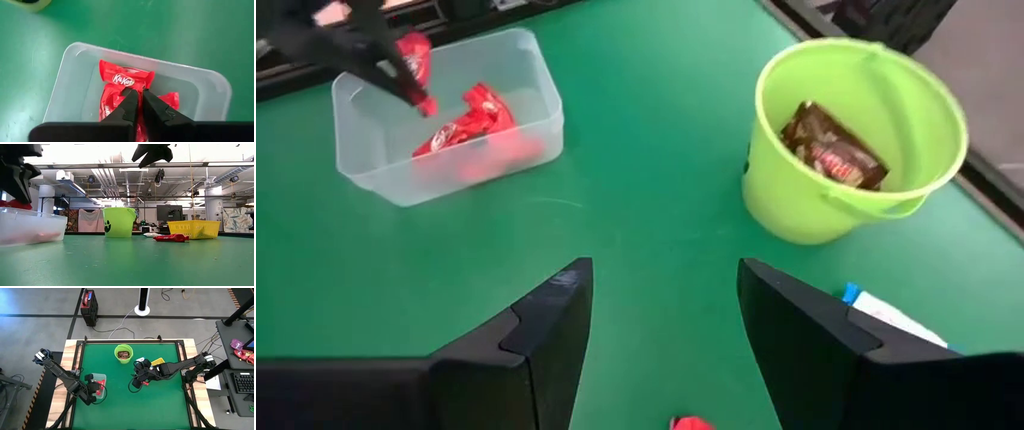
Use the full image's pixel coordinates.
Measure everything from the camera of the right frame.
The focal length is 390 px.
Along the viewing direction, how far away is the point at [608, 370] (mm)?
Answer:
Depth: 299 mm.
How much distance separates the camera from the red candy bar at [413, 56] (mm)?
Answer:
298 mm from the camera.
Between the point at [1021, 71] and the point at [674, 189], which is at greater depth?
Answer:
That would be the point at [1021, 71].
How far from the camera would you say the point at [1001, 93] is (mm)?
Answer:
1626 mm.
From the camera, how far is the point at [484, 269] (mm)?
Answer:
The point at [484, 269] sits about 335 mm away.
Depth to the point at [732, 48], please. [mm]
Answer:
Close to 472 mm.
